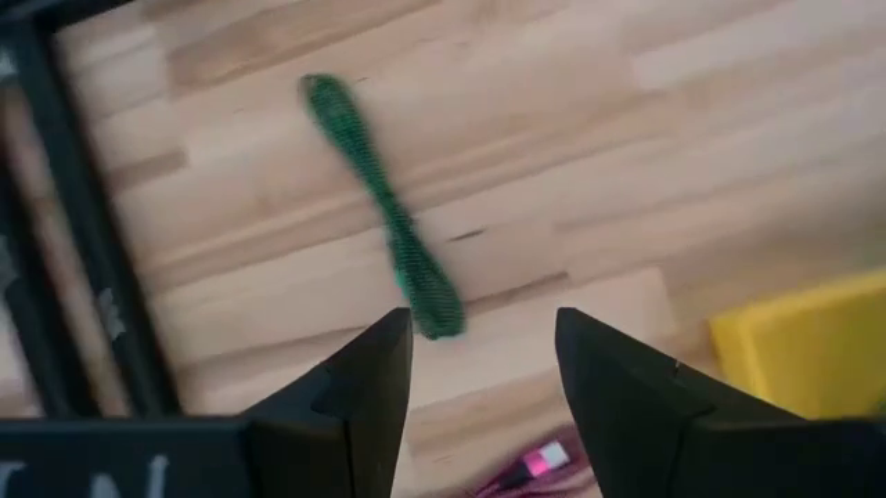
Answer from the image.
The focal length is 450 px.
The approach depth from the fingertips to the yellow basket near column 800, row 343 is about 12.2 centimeters.
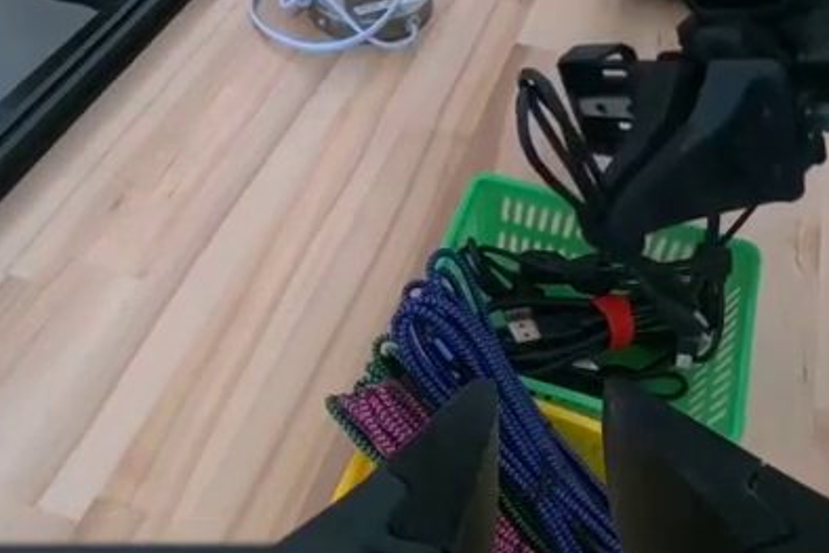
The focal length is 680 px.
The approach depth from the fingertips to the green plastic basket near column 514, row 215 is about 26.6 centimeters.
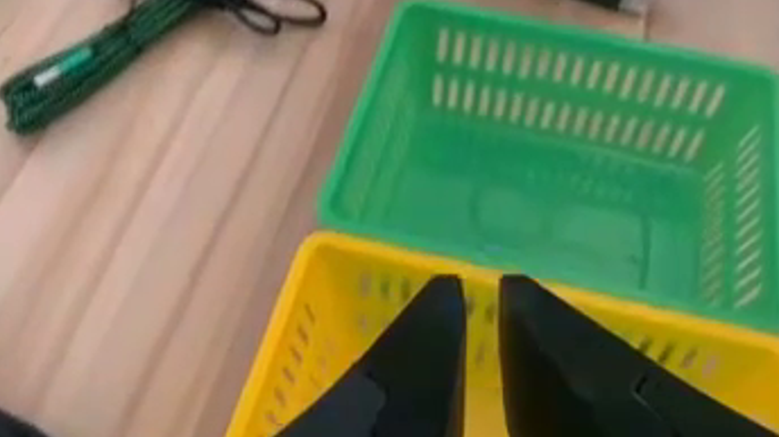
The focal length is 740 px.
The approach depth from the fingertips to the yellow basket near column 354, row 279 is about 11.7 centimeters.
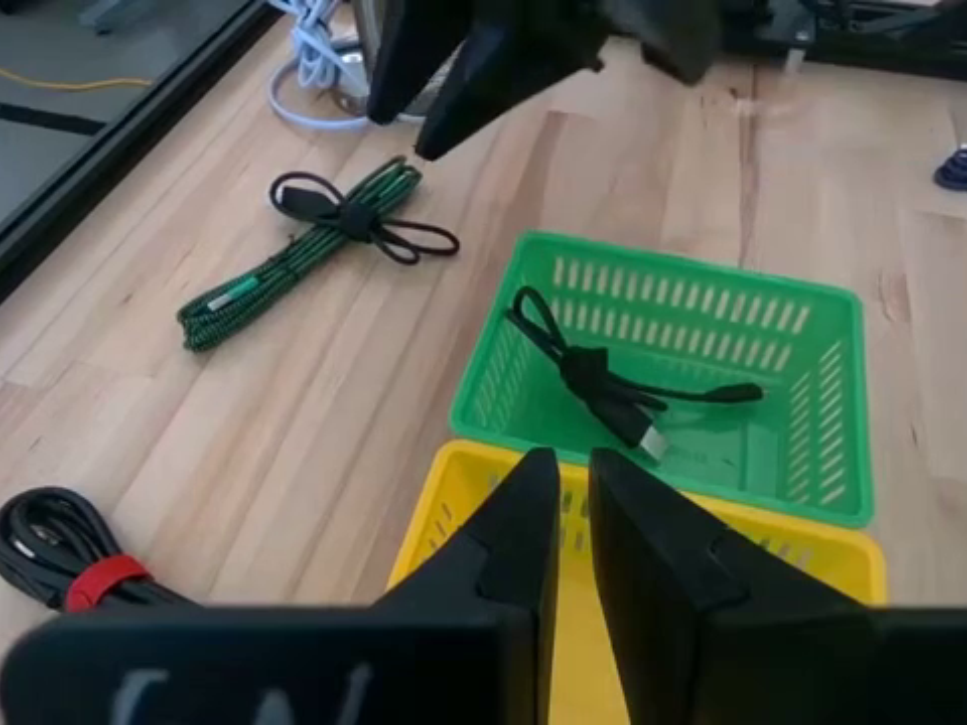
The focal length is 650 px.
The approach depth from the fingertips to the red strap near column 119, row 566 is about 10.5 centimeters.
